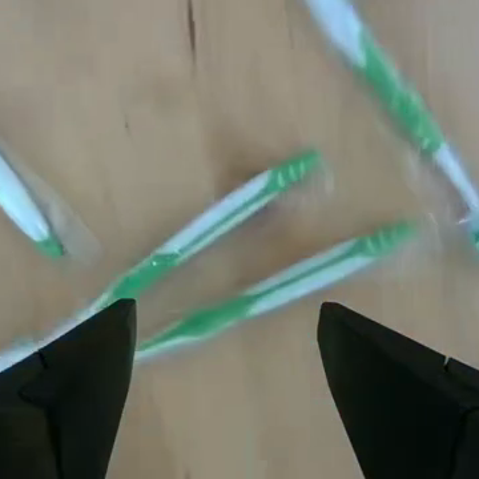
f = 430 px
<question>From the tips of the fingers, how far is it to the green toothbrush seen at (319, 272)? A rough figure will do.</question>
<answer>4 in</answer>
